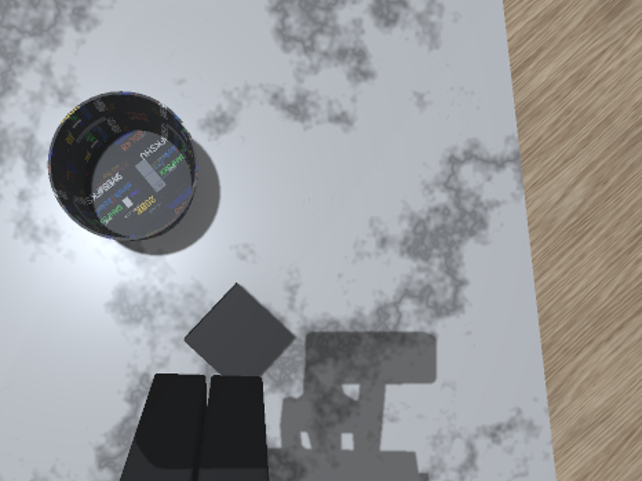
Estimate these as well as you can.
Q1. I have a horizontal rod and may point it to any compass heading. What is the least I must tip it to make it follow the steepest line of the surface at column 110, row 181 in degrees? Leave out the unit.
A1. 0

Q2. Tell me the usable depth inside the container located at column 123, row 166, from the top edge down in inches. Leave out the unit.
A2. 3.6

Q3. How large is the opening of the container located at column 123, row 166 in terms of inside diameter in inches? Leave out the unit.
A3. 3.3

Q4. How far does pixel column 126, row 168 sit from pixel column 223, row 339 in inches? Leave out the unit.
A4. 5.6

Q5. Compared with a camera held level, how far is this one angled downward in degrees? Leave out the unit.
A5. 81

